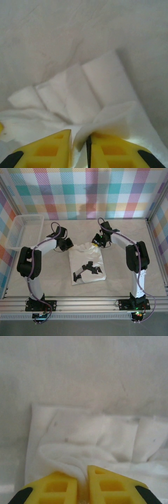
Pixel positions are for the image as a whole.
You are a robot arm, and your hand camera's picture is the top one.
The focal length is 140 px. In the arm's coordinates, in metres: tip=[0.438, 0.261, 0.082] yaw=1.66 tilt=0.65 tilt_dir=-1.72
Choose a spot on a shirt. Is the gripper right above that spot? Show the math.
Shirt: at (82, 91)
Going straight down, the gripper lands at: (112, 106)
Offset right in the image ≈ -0.039 m
Offset up in the image ≈ 0.006 m
Image right, in the arm's axes = (cos(yaw), sin(yaw)) = (cos(1.66), sin(1.66)) = (-0.089, 0.996)
Image up, in the arm's axes = (-sin(yaw), cos(yaw)) = (-0.996, -0.089)
Move = offset right * image right + offset up * image up = -0.039 * (-0.089, 0.996) + 0.006 * (-0.996, -0.089) = (-0.003, -0.039) m
New position = tip + move = (0.438, 0.261) + (-0.003, -0.039) = (0.435, 0.222) m
Distance to move = sqrt((-0.003)^2 + (-0.039)^2) = 0.039 m
Lined up (within 0.02 m)? 0.039 >= 0.02, so no
